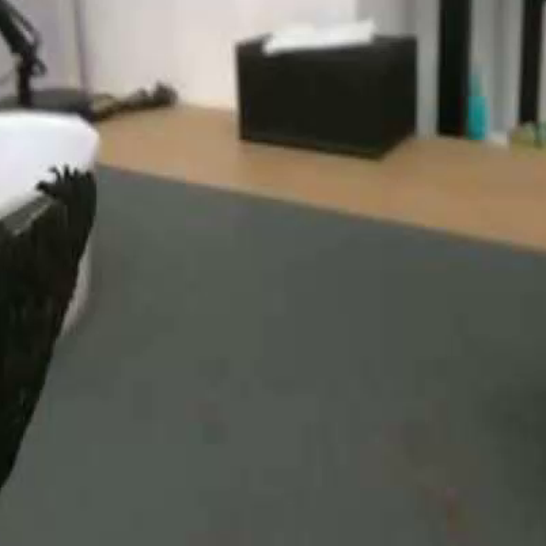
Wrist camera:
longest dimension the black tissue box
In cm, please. 22.4
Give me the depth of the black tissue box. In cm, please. 77.7
